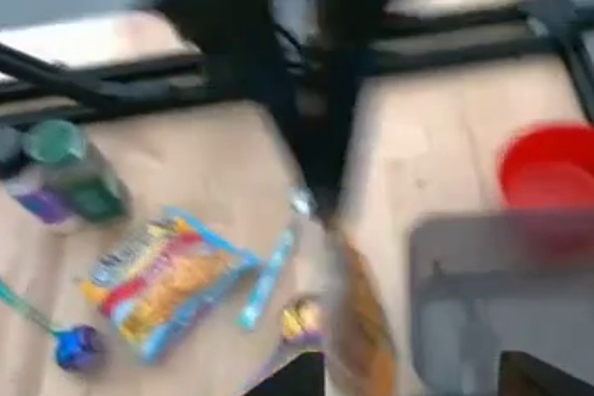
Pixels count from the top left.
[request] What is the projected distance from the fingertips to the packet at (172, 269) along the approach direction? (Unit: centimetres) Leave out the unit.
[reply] 34.4
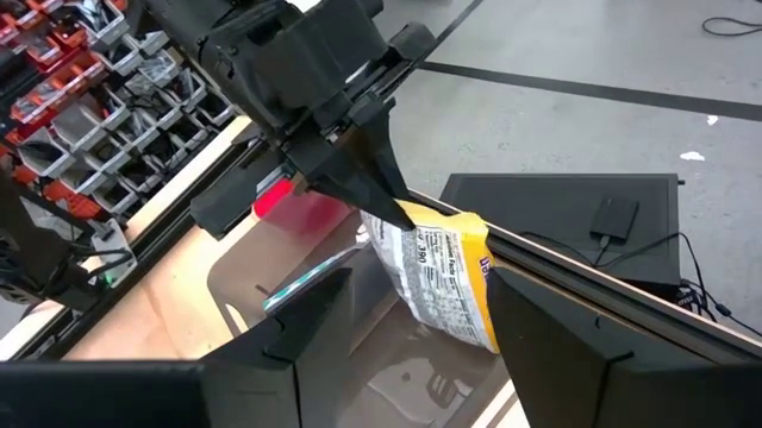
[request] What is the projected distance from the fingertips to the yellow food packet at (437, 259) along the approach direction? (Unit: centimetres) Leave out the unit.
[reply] 12.4
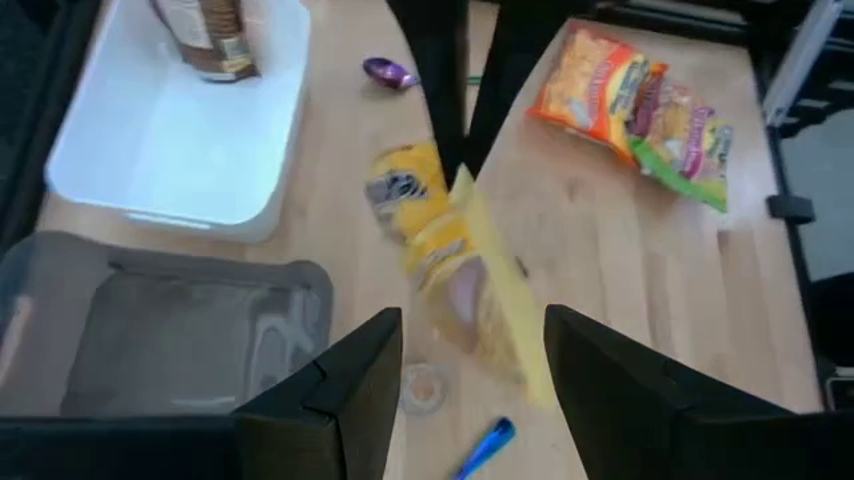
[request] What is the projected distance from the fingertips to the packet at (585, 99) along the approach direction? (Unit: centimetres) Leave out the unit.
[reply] 36.1
